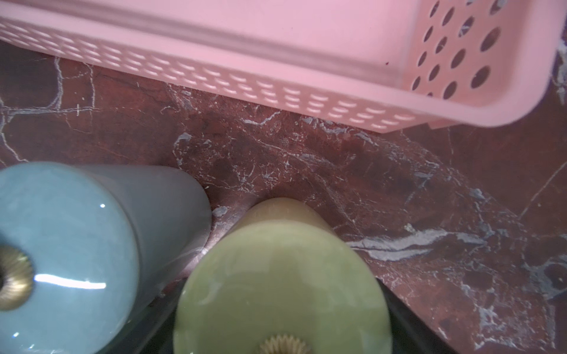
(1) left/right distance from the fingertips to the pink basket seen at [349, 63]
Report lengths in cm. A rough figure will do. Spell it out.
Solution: Right: five centimetres
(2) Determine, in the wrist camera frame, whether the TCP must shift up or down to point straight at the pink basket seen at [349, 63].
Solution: Up
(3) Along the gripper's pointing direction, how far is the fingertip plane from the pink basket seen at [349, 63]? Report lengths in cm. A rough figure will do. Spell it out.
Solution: Eleven centimetres
